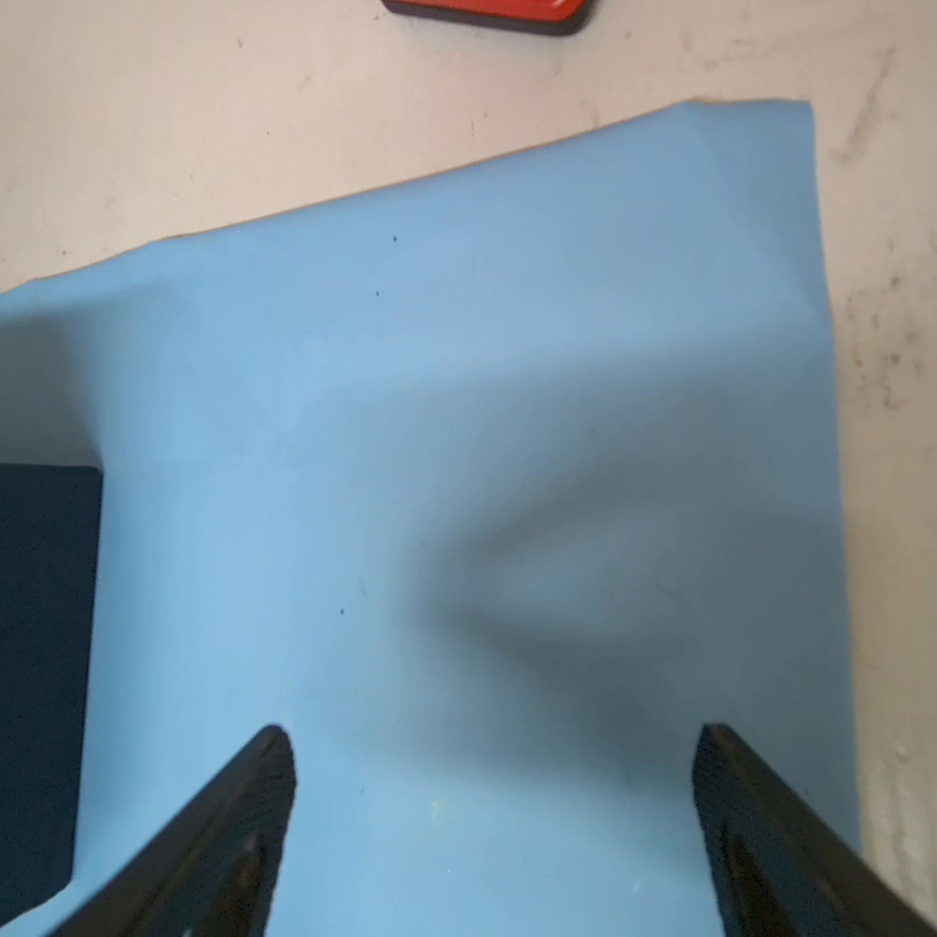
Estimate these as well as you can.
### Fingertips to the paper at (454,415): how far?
70 millimeters

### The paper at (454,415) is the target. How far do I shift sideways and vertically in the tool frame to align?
left 8 millimeters; up 38 millimeters

